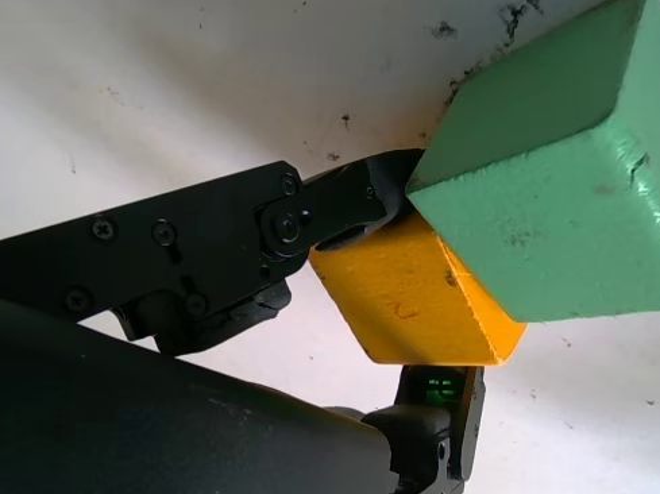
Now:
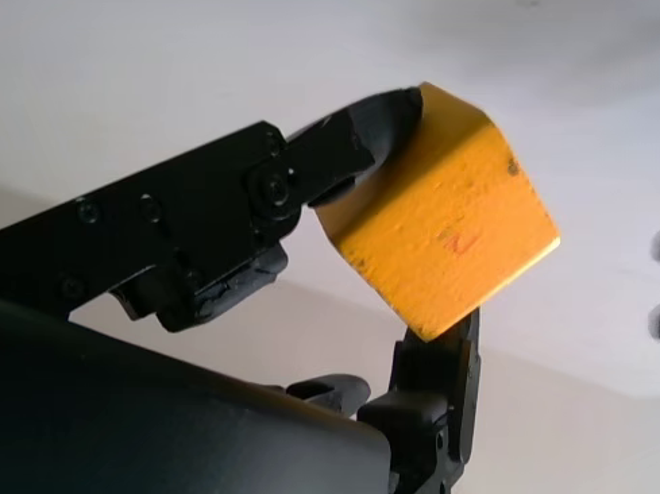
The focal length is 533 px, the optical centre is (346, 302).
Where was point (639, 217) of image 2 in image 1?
out of view
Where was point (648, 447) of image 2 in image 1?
out of view
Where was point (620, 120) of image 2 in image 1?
out of view
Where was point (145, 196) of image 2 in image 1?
on the gripper
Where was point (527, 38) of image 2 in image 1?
[641, 424]
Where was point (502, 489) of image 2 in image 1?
out of view
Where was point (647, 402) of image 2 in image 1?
out of view
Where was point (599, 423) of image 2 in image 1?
out of view
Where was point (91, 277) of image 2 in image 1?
on the gripper
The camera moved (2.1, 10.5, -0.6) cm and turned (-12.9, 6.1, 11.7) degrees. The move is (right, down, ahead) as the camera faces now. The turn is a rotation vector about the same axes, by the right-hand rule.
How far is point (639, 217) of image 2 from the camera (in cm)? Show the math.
Same point in image 1: out of view, so can't triangulate
Estimated depth: about 38.5 cm
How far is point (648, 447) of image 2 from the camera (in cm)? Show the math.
Same point in image 1: out of view, so can't triangulate
Estimated depth: about 83.4 cm
